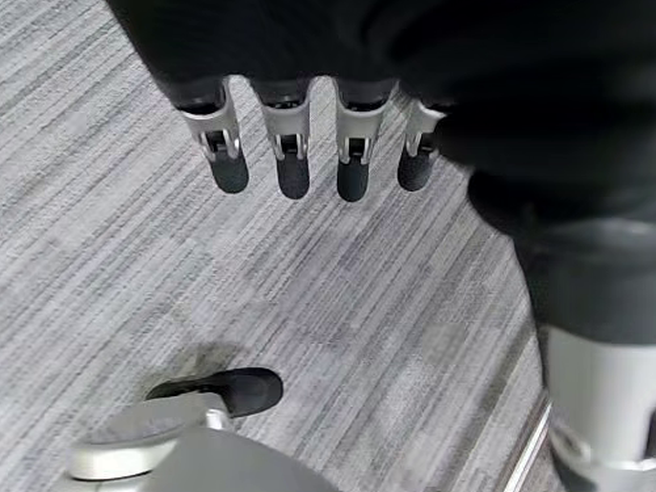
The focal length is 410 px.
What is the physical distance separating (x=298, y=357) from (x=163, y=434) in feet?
1.124

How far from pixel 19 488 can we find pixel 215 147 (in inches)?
23.26

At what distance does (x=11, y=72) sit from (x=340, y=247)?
0.517 meters

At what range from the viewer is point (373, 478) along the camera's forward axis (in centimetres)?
61.0

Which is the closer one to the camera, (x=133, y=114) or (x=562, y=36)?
(x=562, y=36)

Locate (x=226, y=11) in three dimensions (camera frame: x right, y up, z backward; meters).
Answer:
(-0.016, 0.037, -0.070)

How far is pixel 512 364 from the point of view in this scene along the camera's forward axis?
724mm

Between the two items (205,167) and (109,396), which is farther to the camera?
(205,167)

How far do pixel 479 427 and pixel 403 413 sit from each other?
0.151m

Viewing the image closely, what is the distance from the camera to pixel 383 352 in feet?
2.162

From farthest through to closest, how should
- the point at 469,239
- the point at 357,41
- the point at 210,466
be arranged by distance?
the point at 469,239, the point at 210,466, the point at 357,41

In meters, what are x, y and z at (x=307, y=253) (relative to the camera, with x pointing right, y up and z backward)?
(-0.032, -0.014, -0.657)

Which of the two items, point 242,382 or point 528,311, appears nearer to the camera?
point 242,382

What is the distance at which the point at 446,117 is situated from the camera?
66 millimetres

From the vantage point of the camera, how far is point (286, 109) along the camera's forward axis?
0.148 m

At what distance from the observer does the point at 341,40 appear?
7.1 centimetres

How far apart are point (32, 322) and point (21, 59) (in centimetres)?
36.4

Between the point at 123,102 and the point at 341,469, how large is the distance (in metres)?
0.635

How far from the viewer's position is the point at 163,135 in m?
0.639

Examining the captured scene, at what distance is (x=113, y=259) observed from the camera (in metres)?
0.584

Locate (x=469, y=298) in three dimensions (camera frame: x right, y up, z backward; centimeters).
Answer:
(25.7, -9.6, -72.6)

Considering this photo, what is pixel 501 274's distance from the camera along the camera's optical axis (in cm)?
75.9

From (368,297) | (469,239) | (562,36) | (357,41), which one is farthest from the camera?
(469,239)
